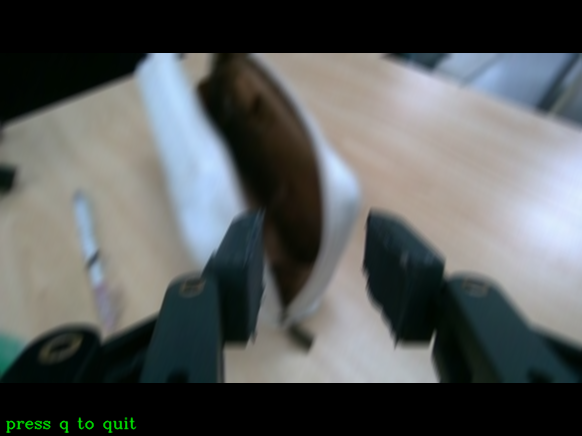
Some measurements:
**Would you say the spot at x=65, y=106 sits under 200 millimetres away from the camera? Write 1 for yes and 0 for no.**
0

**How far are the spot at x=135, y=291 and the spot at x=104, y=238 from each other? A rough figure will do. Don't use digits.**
Sixty-three millimetres

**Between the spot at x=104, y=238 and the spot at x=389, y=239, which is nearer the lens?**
The spot at x=389, y=239

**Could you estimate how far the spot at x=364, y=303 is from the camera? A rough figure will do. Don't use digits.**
Two hundred two millimetres

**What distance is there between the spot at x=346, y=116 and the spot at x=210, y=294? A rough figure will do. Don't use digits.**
Three hundred nine millimetres

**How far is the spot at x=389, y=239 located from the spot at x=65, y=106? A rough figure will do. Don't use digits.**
Four hundred forty-five millimetres

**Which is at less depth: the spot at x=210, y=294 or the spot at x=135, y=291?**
The spot at x=210, y=294

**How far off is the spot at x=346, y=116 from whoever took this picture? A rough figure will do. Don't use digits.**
Three hundred thirty-three millimetres

